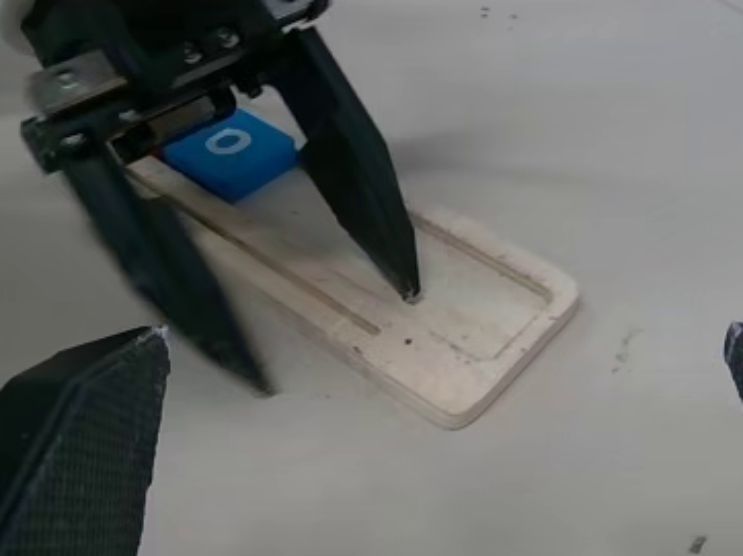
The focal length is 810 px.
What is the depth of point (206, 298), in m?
0.192
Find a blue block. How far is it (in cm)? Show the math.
Pixel: (232, 156)
Endpoints: (191, 178), (283, 132)
Apparent size = √((283 - 191)² + (178 - 132)²) = 103 px
True size ≈ 3.4 cm
Depth = focal length · true size / apparent size = 810 · 3.4 / 103 = 26.7 cm
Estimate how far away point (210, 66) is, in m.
0.191
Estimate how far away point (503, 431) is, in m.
0.191
